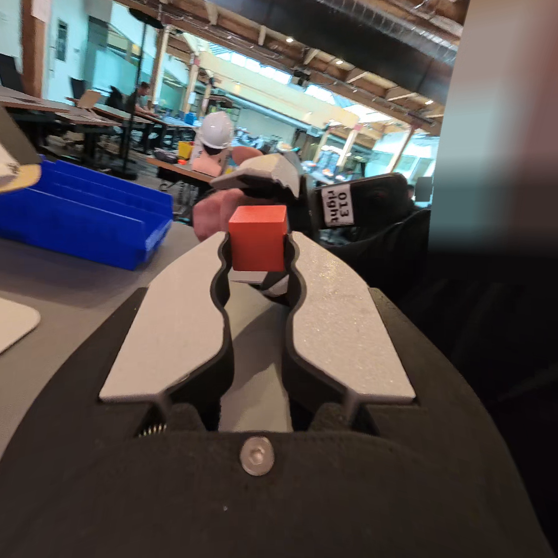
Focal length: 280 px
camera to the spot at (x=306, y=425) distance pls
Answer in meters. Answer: about 0.354 meters
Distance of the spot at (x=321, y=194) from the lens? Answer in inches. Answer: about 11.2 inches
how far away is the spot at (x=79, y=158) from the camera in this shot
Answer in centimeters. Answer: about 357.6 centimeters
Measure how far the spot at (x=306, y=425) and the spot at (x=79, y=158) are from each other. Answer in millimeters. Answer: about 4631 millimeters
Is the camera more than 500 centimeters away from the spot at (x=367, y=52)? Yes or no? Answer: no
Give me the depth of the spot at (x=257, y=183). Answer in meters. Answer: about 0.174 meters
